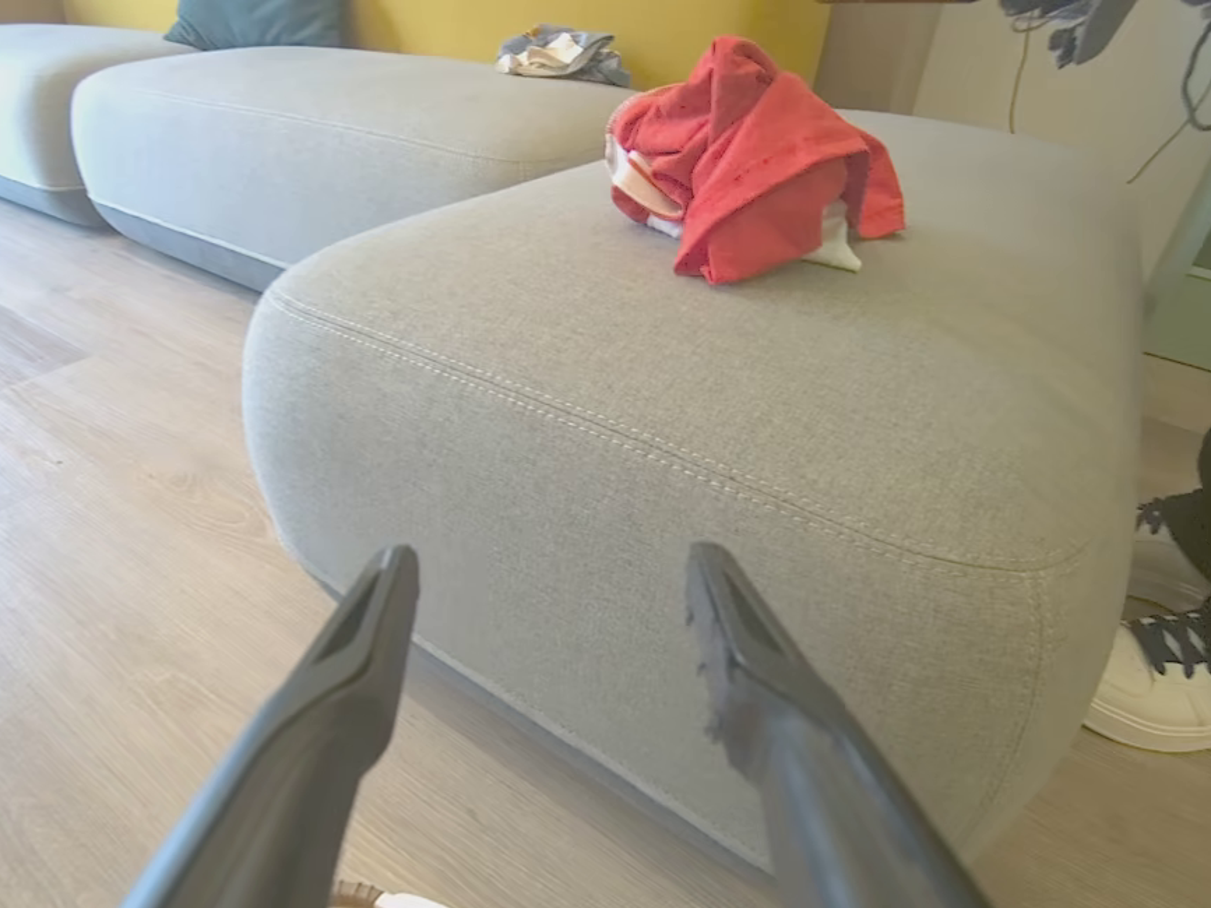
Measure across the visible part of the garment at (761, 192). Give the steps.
Actual size ≈ 13.6 cm
Opposite edges: (684, 81), (805, 255)
Size in pixels = √((805 - 684)² + (255 - 81)²) = 212 px
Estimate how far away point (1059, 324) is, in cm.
40.8
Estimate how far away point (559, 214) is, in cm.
50.5
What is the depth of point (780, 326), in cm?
37.3
